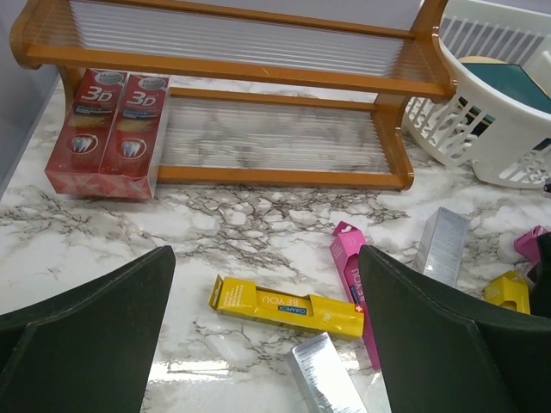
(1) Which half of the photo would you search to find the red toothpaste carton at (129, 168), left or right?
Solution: left
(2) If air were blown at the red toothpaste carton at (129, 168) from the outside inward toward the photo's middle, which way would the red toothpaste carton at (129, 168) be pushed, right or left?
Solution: right
